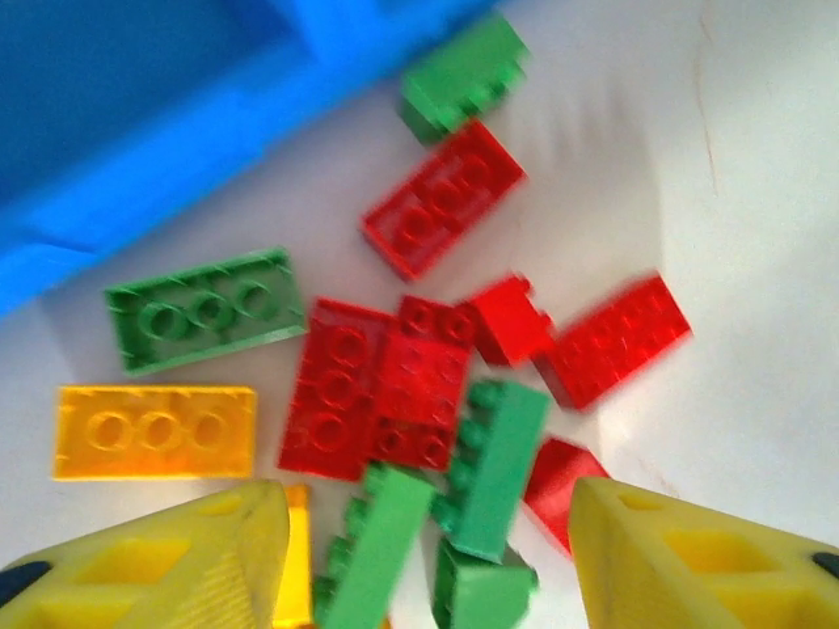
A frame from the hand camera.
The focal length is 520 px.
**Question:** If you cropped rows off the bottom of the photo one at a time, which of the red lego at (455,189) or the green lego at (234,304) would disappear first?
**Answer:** The green lego.

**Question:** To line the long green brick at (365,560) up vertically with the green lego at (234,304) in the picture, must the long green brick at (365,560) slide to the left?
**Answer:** Yes.

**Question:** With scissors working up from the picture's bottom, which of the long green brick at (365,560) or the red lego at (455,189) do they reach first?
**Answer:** The long green brick.

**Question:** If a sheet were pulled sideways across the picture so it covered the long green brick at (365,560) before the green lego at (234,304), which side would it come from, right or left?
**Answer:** Right.

